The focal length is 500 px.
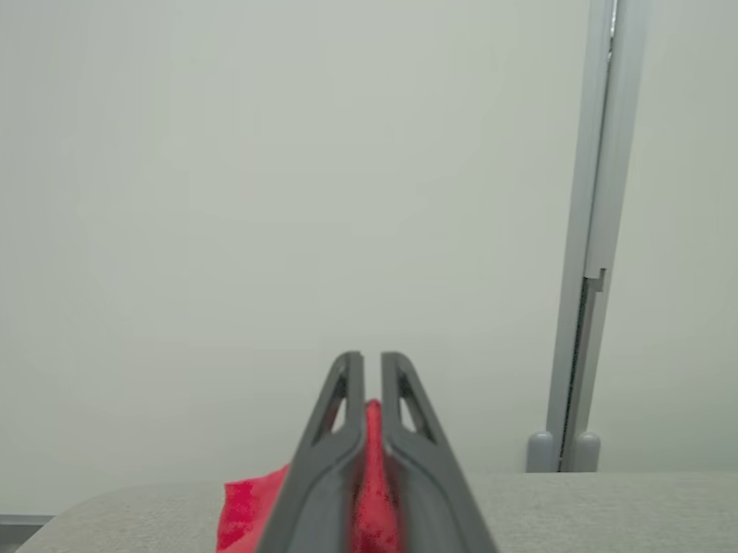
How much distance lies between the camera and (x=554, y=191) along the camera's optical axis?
0.691 meters

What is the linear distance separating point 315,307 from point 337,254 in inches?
3.44

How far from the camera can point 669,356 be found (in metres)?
0.728

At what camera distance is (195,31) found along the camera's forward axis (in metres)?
0.668

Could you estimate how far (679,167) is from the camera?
2.199 ft

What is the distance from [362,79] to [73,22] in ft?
1.234

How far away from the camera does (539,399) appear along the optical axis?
75.9 centimetres

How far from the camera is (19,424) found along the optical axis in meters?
0.799

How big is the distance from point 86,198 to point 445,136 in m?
0.503

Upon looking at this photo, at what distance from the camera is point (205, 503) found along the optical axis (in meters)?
0.431

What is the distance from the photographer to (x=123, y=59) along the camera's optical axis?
2.224 ft

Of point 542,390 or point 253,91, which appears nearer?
point 253,91

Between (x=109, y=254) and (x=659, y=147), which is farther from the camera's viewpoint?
(x=109, y=254)

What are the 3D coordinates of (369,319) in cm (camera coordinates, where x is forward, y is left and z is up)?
(74.0, -0.1, -6.5)

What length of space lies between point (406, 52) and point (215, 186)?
30.8 cm

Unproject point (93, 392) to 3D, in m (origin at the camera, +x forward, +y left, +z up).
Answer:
(0.781, 0.436, -0.184)

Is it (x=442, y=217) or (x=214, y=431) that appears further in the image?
(x=214, y=431)

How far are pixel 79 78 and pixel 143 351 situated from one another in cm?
38.4

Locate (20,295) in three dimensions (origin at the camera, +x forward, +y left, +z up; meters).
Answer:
(0.750, 0.520, -0.029)

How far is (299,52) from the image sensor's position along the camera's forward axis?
2.193 feet

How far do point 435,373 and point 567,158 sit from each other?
35.6 centimetres
